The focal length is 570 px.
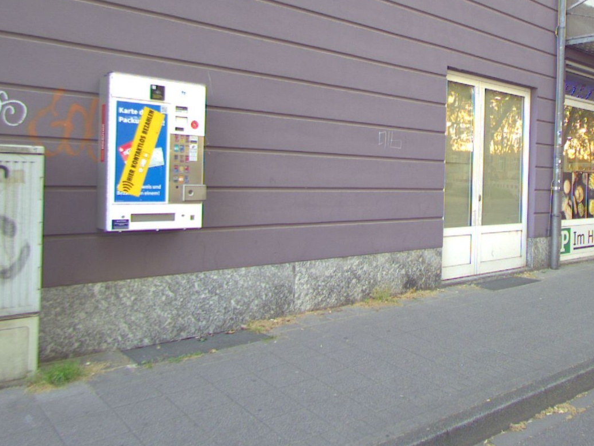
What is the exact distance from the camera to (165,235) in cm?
450

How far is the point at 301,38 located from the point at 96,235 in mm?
2345

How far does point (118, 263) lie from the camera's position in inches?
170

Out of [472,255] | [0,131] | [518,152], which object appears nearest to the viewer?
[0,131]

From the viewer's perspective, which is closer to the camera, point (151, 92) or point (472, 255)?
point (151, 92)

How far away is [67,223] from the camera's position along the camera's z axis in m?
4.12

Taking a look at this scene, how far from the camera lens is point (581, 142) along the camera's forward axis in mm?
26394

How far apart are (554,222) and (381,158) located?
138 inches

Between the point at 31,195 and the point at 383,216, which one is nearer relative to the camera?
the point at 31,195

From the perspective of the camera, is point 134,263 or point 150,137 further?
point 134,263

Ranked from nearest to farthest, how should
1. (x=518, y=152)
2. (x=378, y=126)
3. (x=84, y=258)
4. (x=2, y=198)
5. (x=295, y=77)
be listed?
1. (x=2, y=198)
2. (x=84, y=258)
3. (x=295, y=77)
4. (x=378, y=126)
5. (x=518, y=152)

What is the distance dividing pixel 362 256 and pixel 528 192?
10.7 ft

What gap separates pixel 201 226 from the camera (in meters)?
4.67

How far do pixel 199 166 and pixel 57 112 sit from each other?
3.19 feet

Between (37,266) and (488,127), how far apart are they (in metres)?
5.40

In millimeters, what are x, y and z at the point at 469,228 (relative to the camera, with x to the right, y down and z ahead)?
(2138, 67, 6869)

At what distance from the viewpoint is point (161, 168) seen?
4176 millimetres

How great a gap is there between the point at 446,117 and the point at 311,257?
232 centimetres

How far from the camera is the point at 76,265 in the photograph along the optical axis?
4159 millimetres

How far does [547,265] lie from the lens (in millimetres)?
7676

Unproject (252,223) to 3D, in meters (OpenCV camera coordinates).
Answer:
(-0.36, 0.00, 4.95)

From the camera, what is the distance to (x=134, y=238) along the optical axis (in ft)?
14.4

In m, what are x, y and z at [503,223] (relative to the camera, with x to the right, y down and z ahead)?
(2.72, 0.02, 7.28)
